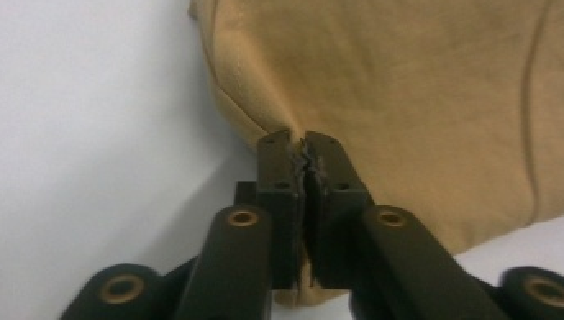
* **the spot at [284, 255] vs the spot at [391, 182] farther:** The spot at [391, 182]
* **the spot at [471, 45] vs the spot at [115, 156] farther:** The spot at [471, 45]
* **the spot at [179, 146] vs the spot at [69, 265] farther:** The spot at [179, 146]
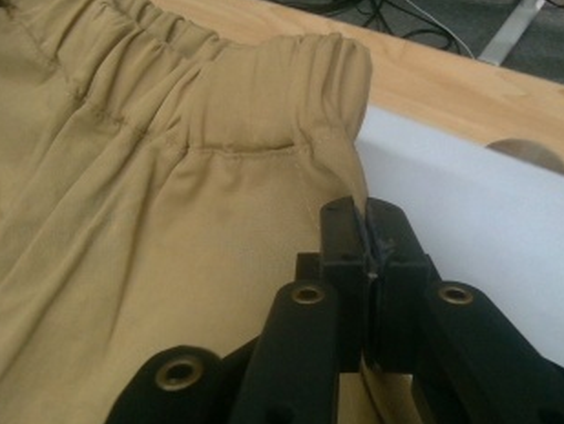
* **the spot at [132, 262] vs the spot at [400, 57] farther:** The spot at [400, 57]
* **the spot at [402, 234] vs the spot at [161, 307] farther:** The spot at [161, 307]
* **the spot at [123, 187] vs the spot at [484, 242] farther:** The spot at [123, 187]
